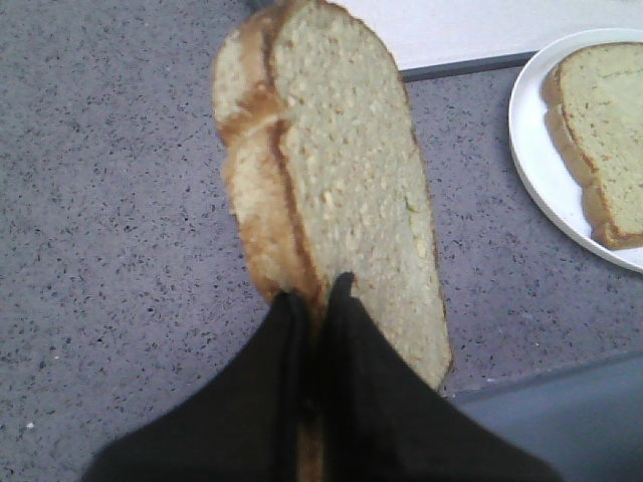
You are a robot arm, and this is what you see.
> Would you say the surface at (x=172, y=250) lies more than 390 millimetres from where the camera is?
No.
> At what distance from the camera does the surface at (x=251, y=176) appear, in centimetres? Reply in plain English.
The surface at (x=251, y=176) has a depth from the camera of 11.5 centimetres.
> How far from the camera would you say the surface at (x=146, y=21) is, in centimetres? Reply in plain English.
From the viewpoint of this photo, the surface at (x=146, y=21) is 35.1 centimetres away.
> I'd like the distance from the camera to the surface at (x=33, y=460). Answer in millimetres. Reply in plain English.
The range from the camera to the surface at (x=33, y=460) is 232 millimetres.
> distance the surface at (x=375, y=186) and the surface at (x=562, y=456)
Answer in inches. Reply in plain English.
A string stretched from the surface at (x=375, y=186) to the surface at (x=562, y=456) would measure 7.3 inches.
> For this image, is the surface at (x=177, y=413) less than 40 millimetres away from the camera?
No.
